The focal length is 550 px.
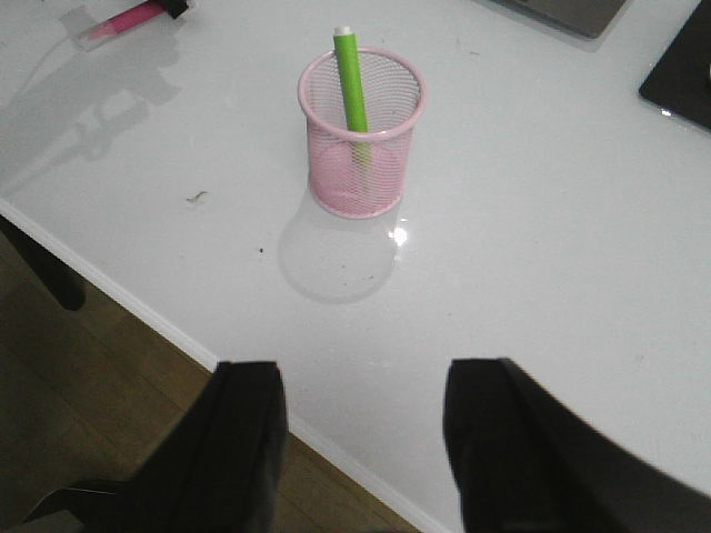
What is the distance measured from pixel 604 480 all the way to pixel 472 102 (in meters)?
0.48

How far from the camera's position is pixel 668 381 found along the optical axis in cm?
38.4

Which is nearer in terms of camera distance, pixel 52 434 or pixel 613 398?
pixel 613 398

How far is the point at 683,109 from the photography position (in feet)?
1.70

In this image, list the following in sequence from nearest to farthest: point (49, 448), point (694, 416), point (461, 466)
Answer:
point (461, 466), point (694, 416), point (49, 448)

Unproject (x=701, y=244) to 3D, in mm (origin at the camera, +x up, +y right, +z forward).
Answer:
(7, 281, 443)

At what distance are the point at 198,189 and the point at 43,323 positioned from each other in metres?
0.94

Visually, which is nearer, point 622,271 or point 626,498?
point 626,498

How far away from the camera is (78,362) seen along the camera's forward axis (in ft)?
3.78

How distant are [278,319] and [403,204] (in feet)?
0.47

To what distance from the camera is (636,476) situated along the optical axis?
0.243 ft

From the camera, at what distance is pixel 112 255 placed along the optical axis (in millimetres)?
417

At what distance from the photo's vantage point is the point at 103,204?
0.44 meters

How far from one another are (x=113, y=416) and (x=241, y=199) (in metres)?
0.84

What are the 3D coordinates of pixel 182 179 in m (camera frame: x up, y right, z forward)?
(0.062, -0.141, 0.457)

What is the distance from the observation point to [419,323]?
1.308ft

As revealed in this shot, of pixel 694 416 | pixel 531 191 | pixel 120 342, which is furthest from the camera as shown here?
pixel 120 342

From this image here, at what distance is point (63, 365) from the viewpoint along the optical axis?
1.15 meters

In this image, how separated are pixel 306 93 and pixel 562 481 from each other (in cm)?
33.5

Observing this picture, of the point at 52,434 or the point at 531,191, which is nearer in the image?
the point at 531,191

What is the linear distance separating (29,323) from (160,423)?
14.96 inches

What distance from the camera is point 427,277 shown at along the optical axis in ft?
1.37

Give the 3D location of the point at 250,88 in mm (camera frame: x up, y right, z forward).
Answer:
(155, -95, 514)
